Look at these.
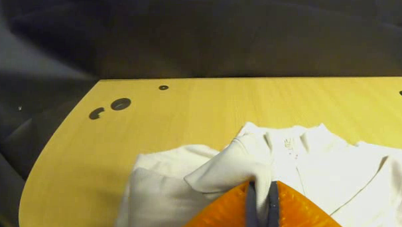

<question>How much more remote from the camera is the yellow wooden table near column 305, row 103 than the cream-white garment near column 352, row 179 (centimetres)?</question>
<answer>20.3</answer>
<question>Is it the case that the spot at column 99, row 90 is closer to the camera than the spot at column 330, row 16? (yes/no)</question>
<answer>no</answer>
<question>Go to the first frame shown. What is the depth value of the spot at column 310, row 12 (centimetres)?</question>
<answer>38.1</answer>
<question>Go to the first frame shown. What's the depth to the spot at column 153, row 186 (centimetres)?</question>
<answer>28.9</answer>
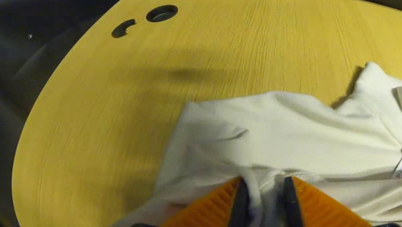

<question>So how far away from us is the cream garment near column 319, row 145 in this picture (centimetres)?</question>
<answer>15.7</answer>
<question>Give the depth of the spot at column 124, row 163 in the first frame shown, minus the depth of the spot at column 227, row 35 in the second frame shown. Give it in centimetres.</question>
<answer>9.8</answer>
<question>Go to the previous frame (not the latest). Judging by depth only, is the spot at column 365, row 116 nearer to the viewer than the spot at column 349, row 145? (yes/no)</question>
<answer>no</answer>
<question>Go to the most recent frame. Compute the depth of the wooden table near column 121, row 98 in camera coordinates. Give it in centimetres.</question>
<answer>23.4</answer>
